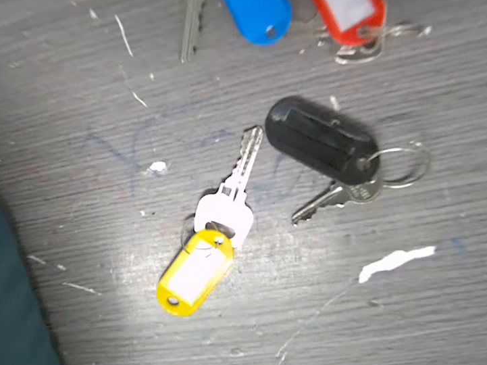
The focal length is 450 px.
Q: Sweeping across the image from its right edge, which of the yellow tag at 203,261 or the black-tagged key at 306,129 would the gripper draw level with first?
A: the black-tagged key
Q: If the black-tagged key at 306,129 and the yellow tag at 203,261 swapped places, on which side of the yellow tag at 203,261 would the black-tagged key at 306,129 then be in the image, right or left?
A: left
